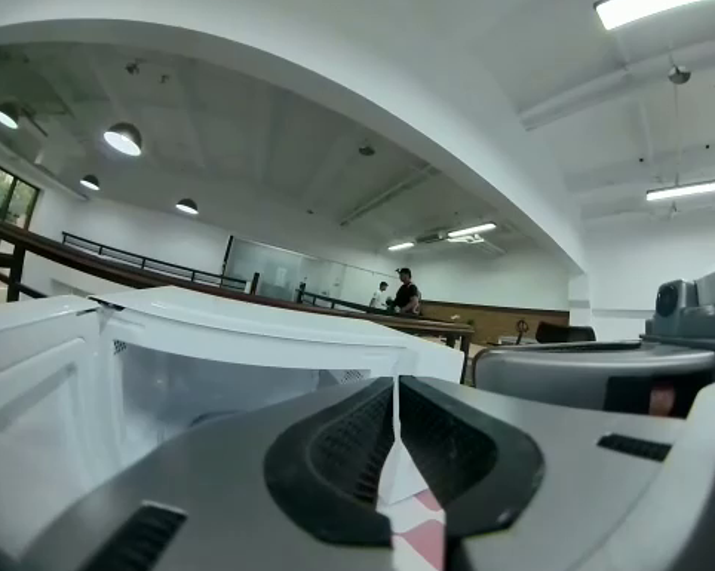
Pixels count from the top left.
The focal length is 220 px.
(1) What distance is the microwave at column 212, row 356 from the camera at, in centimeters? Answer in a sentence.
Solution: In this image, the depth of the microwave at column 212, row 356 is roughly 20 cm.
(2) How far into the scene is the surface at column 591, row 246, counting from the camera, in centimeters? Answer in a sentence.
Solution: The depth of the surface at column 591, row 246 is 278 cm.
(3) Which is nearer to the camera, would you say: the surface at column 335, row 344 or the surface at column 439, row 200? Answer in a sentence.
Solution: Between the surface at column 335, row 344 and the surface at column 439, row 200, the lens is nearest to the surface at column 335, row 344.
